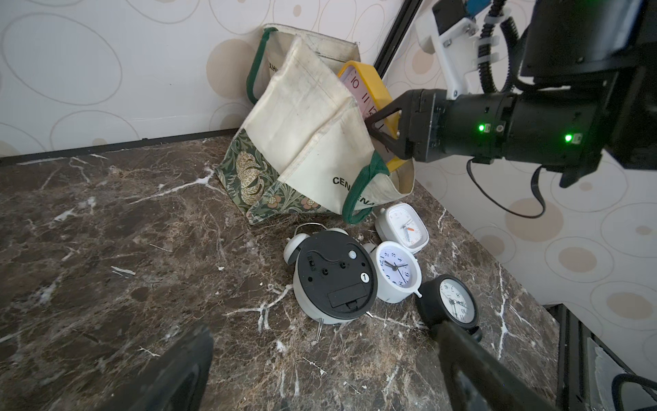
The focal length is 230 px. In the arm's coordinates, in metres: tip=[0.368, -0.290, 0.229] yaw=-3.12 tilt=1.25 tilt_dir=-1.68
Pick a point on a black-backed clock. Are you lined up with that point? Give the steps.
Black-backed clock: pixel (334, 278)
Spot straight below the gripper: (250, 398)
Error right in the image ≈ 0.078 m
Error up in the image ≈ 0.115 m
Image right, in the arm's axes = (cos(yaw), sin(yaw)) = (cos(-3.12), sin(-3.12)) = (-1.000, -0.022)
Image up, in the arm's axes = (-sin(yaw), cos(yaw)) = (0.022, -1.000)
Move = error right × image right + error up × image up = 0.078 × (-1.000, -0.022) + 0.115 × (0.022, -1.000) = (-0.075, -0.117) m
Target = tip + move = (0.368, -0.290) + (-0.075, -0.117) = (0.293, -0.407) m
Length of the move = √((-0.075)² + (-0.117)²) = 0.139 m
Lined up (within 0.02 m)? 0.139 ≥ 0.02, so no
